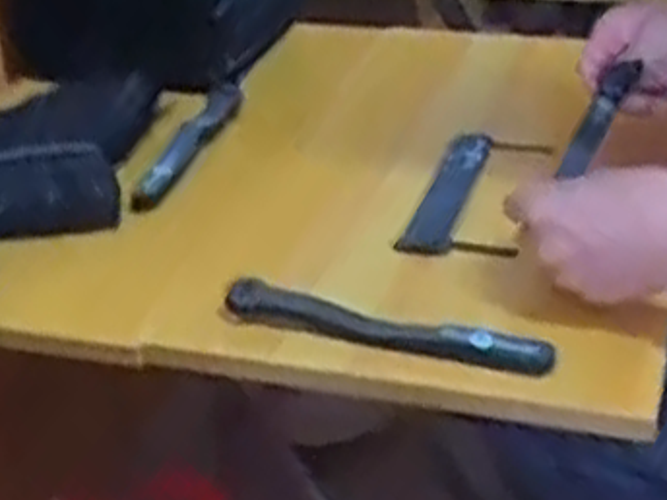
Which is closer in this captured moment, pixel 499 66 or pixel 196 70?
pixel 196 70

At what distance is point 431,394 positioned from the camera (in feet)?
2.471

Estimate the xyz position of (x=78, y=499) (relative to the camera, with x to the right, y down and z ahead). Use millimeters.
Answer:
(-193, 189, 1011)

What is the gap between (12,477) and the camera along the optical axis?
3.282ft

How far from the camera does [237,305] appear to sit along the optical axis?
2.638 ft

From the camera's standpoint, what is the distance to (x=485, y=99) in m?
1.294

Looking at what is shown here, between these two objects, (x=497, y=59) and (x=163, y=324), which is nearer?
(x=163, y=324)

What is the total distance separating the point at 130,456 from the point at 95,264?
0.195 m

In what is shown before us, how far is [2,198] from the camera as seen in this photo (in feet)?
3.007

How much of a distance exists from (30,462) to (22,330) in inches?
8.82

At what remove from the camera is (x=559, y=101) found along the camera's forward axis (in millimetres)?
1262

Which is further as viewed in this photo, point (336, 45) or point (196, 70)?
point (336, 45)

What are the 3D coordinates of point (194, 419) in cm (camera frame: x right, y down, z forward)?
(-10.4, 12.7, 100.0)

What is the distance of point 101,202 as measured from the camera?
91.2 cm

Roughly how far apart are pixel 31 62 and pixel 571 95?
0.496 meters

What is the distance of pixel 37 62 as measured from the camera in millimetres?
1184

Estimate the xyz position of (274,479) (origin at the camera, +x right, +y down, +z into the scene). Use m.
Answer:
(-0.045, 0.175, 1.024)

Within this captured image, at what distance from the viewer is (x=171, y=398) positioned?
994 mm

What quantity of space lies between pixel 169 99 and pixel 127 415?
287 mm

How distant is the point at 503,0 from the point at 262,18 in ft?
1.375

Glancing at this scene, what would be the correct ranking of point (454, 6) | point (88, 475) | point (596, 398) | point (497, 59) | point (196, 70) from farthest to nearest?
point (454, 6) → point (497, 59) → point (196, 70) → point (88, 475) → point (596, 398)

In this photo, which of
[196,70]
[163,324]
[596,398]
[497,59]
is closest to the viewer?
[596,398]

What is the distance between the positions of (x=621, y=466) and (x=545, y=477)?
0.064 metres
